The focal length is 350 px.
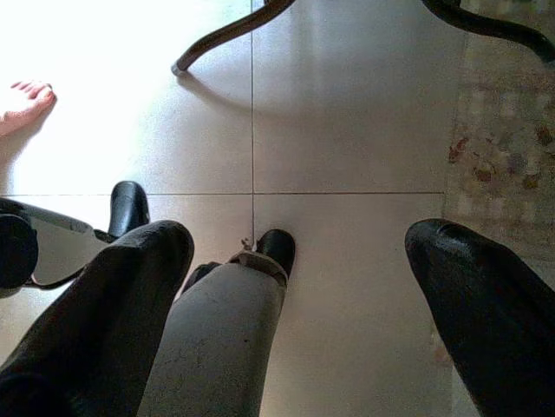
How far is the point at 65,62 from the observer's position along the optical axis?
0.65 m

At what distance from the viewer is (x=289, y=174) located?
2.017ft

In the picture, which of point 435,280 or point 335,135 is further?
point 335,135

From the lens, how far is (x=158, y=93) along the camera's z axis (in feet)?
2.07

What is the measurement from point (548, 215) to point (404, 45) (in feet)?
1.22

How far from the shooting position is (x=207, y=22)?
2.001 feet

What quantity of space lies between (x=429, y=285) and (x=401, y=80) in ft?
1.89

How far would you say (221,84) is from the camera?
2.018ft

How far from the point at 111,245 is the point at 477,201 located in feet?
2.11

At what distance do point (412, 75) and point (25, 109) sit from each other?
69.1 centimetres

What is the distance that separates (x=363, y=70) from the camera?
1.931 feet

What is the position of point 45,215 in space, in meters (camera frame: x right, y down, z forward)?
(-0.234, 0.012, 0.359)

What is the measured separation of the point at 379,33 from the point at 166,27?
1.212 feet

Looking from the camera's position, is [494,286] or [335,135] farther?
[335,135]

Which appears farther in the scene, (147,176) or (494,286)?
(147,176)

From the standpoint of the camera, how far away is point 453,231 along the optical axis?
0.08m

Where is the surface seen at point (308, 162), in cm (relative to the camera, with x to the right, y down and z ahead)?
(5.8, -7.1, 61.0)

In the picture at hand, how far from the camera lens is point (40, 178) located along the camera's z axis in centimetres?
66.4

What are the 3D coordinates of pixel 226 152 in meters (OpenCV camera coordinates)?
(-0.085, -0.091, 0.623)

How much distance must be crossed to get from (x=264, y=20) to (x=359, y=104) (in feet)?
0.69

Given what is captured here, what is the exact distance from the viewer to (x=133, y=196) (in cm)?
62.8
